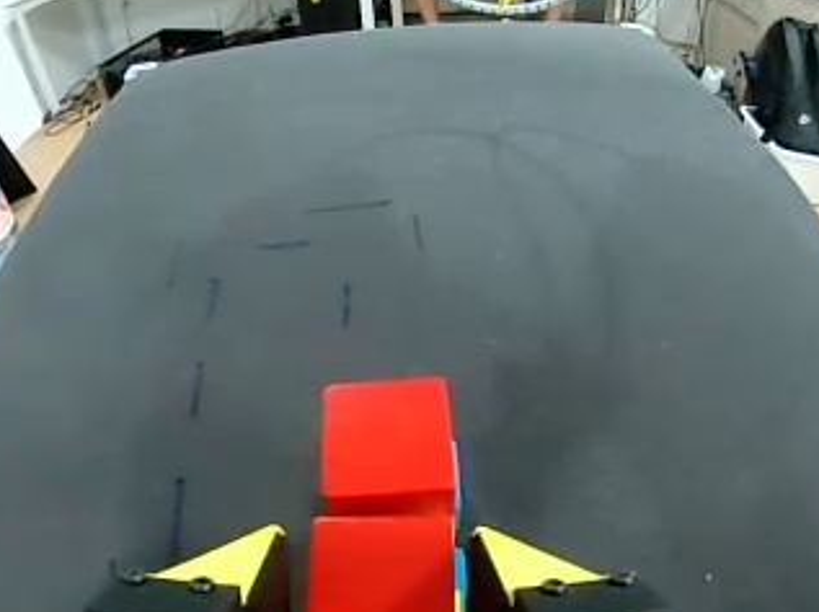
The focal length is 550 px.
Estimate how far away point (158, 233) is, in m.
0.380
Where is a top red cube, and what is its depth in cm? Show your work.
Position in the image: (388, 435)
Endpoints: (324, 446), (453, 446)
Apparent size = 453 - 324 = 129 px
Actual size ≈ 3.0 cm
Depth = focal length × actual size / apparent size = 550 × 3.0 / 129 = 12.8 cm
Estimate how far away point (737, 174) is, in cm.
37.1
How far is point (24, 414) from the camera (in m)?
0.284
